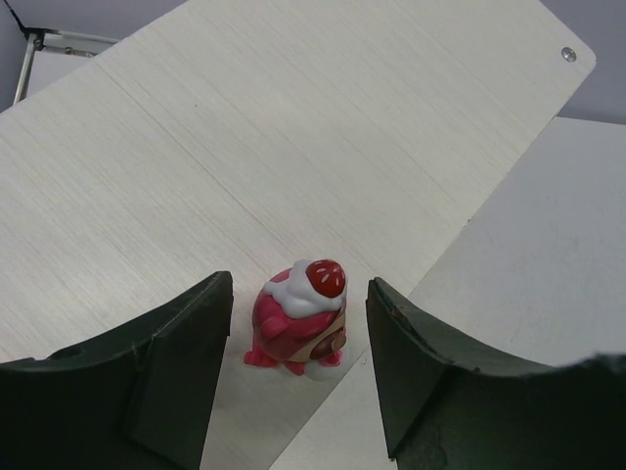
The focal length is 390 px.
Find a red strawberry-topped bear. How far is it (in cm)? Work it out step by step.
Pixel: (298, 312)
Edge pixels: (254, 306), (345, 323)
Span in the image = √((345 − 254)² + (323 − 306)²) = 93 px
True span ≈ 3.3 cm
Depth = focal length × true span ÷ span in the image = 390 × 3.3 ÷ 93 = 13.8 cm
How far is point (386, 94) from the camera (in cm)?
22.4
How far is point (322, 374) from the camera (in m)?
0.16
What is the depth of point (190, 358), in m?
0.10
